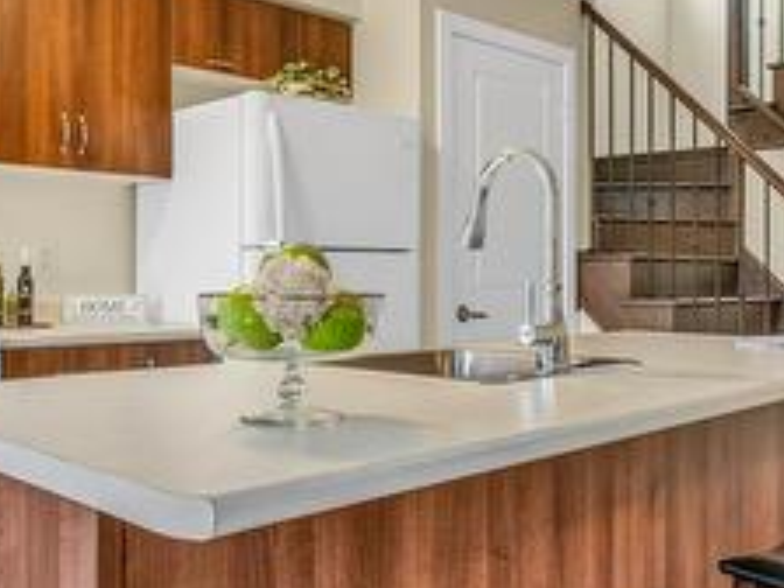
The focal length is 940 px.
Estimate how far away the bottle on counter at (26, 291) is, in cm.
313.5
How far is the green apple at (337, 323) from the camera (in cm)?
118.3
